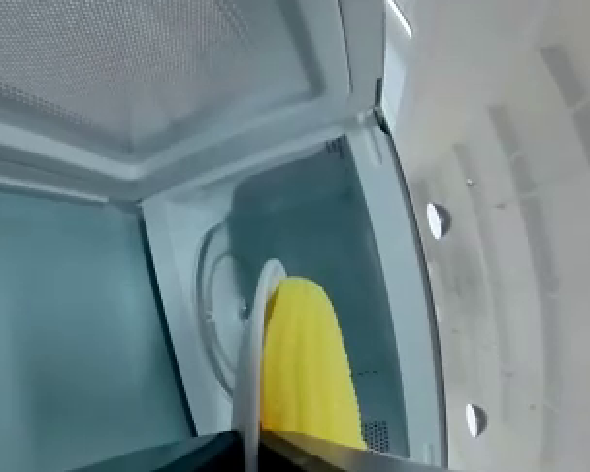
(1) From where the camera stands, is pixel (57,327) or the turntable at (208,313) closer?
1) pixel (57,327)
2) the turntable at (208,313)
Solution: 1) pixel (57,327)
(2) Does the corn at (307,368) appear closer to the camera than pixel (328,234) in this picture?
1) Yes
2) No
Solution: 1) Yes
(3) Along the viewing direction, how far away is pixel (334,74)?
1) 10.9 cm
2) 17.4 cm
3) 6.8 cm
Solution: 2) 17.4 cm
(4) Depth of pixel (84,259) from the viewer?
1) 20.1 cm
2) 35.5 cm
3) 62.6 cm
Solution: 1) 20.1 cm
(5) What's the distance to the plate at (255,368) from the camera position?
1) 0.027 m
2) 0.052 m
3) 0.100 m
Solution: 3) 0.100 m
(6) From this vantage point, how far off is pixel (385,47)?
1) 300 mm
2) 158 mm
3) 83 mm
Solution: 2) 158 mm
